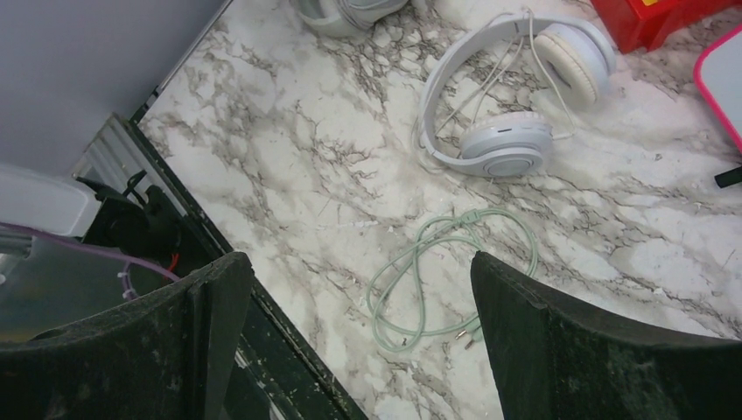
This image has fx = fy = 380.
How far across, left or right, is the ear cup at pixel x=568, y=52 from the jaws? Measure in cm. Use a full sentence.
Laterally, the ear cup at pixel x=568, y=52 lies away from the gripper tips by 19.0 cm to the right.
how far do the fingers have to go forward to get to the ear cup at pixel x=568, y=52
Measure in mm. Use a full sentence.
The ear cup at pixel x=568, y=52 lies ahead of the gripper tips, along the gripper axis, by 263 mm.
